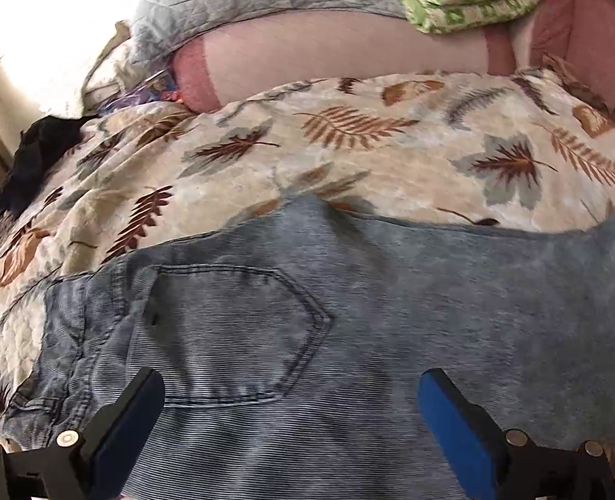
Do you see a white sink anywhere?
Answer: no
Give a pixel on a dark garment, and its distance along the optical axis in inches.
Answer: (41, 159), 22.0 in
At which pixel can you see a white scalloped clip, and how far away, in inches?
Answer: no white scalloped clip in this image
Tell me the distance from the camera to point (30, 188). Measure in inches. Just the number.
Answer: 20.9
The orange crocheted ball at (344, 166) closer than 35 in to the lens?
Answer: orange crocheted ball not found
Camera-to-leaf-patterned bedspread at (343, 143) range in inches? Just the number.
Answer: 15.9
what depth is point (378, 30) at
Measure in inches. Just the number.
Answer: 21.3
